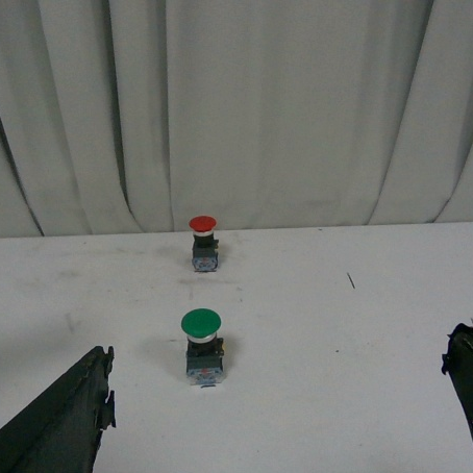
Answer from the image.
> Width across the green button at pixel (x=201, y=323), please.
1) 2.1 in 2) 1.4 in 3) 1.0 in
2)
> What is the distance between the green button at pixel (x=201, y=323) and the red-capped button at pixel (x=203, y=223), measured point to point?
1) 38.1 in 2) 3.9 in 3) 8.4 in 4) 17.9 in
3)
> Estimate depth: the red-capped button at pixel (x=203, y=223).
1) 22.7 in 2) 39.3 in
1)
> What's the distance from my viewpoint to the green button at pixel (x=201, y=323)?
1) 15.5 in 2) 33.3 in 3) 7.2 in 4) 3.4 in
1)
